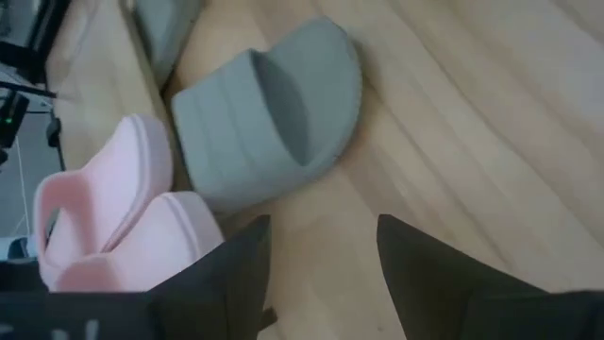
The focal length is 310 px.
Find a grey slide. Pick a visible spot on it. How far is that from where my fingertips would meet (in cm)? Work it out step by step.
Where the fingertips would meet: at (329, 224), depth ≈ 10.9 cm
Grey slide: at (267, 113), depth ≈ 19.6 cm
Ahead = object depth − fingertip depth = 19.6 − 10.9 = 8.7 cm
Right of the fingertips ≈ -3.1 cm
Down from the fingertips ≈ -5.6 cm
Straight-line distance = √(ahead² + right² + down²) = √(8.7² + (-3.1)² + (-5.6)²) = 10.8 cm
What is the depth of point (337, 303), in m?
0.220
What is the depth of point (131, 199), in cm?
23.4
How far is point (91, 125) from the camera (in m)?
0.365
